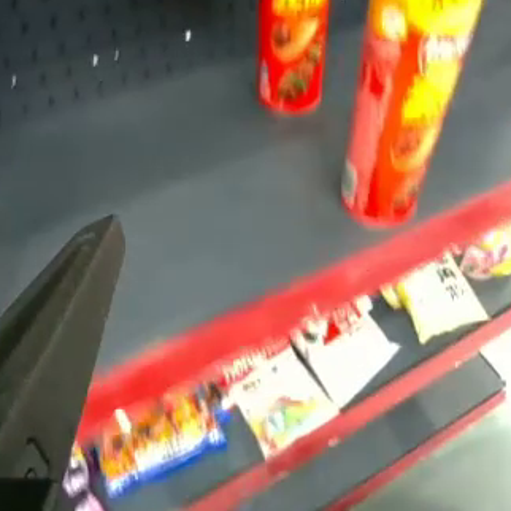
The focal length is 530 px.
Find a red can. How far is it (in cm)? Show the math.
Position in the image: (284, 61)
Endpoints: (259, 37), (324, 40)
Size in pixels = √((324 - 259)² + (40 - 37)²) = 65 px
Physical size ≈ 6.0 cm
Depth = focal length · physical size / size in pixels = 530 · 6.0 / 65 = 48.9 cm
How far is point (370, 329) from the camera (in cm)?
83.6
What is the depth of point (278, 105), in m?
0.52
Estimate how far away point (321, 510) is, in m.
1.02
